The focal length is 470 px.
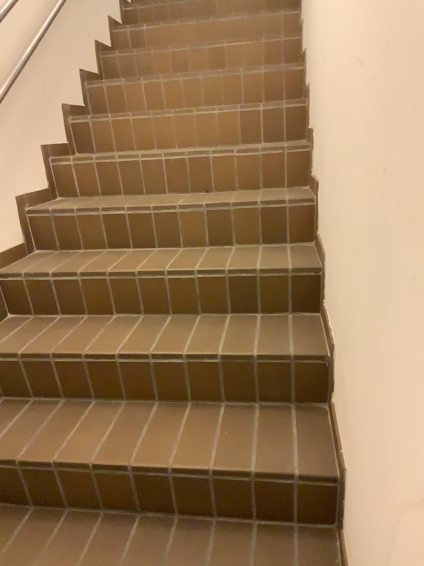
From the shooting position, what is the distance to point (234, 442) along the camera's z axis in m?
1.27

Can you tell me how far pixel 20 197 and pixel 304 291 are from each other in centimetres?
120

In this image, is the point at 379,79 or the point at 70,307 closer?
the point at 379,79

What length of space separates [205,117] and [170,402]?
144 centimetres

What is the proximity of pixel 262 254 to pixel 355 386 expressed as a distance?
87 centimetres

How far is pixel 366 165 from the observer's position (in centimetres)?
77

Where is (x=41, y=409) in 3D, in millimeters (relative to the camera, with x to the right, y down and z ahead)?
(-536, 419, 1487)

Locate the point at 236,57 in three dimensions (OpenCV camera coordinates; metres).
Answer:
(0.15, -1.27, 2.73)

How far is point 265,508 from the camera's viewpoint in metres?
1.23

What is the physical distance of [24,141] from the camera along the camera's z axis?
1.94 metres

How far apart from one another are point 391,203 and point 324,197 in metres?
0.83

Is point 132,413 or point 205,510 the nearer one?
point 205,510

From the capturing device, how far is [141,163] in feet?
6.93

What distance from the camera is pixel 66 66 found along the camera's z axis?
7.68 feet

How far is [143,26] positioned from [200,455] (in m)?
2.88

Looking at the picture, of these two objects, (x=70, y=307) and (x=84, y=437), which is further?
(x=70, y=307)

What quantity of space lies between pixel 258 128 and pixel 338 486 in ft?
5.31

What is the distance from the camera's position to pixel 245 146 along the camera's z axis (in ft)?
6.88

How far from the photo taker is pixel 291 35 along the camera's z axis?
2.84 metres

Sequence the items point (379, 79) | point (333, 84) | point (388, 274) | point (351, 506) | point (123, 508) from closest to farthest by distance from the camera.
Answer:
point (388, 274) → point (379, 79) → point (351, 506) → point (333, 84) → point (123, 508)

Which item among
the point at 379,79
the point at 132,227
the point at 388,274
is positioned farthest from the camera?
the point at 132,227

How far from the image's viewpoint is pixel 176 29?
122 inches

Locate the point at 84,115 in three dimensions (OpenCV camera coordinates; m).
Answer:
(-0.66, -0.83, 2.42)
